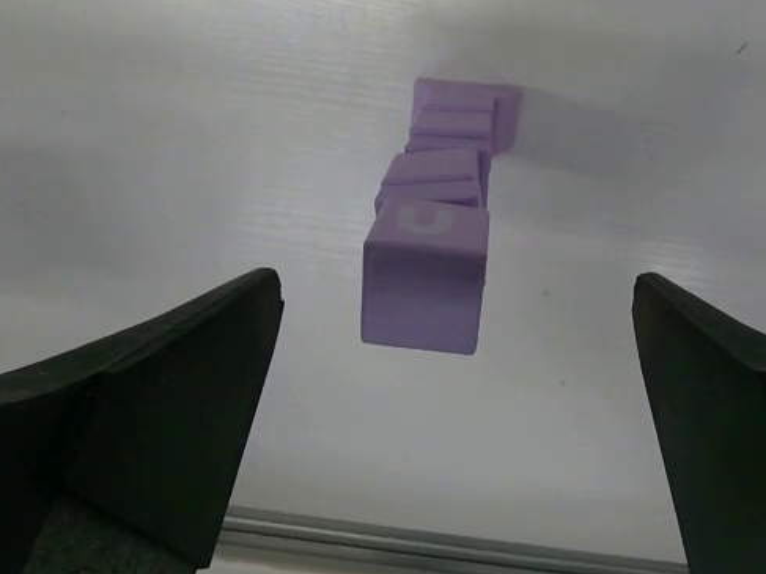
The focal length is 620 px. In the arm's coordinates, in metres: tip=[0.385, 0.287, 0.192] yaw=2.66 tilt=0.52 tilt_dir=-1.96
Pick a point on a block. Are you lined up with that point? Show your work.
Block: at (427, 249)
Spot straight below the gripper: (455, 278)
Error right in the picture ≈ -0.006 m
Error up in the picture ≈ 0.008 m
Picture right, in the arm's axes = (cos(yaw), sin(yaw)) = (cos(2.66), sin(2.66)) = (-0.886, 0.463)
Picture up, in the arm's axes = (-sin(yaw), cos(yaw)) = (-0.463, -0.886)
Move = error right × picture right + error up × picture up = -0.006 × (-0.886, 0.463) + 0.008 × (-0.463, -0.886) = (0.002, -0.010) m
Target = tip + move = (0.385, 0.287) + (0.002, -0.010) = (0.387, 0.277) m
Distance to move = √(0.002² + (-0.010)²) = 0.010 m
Lined up (within 0.02 m)? 0.010 < 0.02, so yes
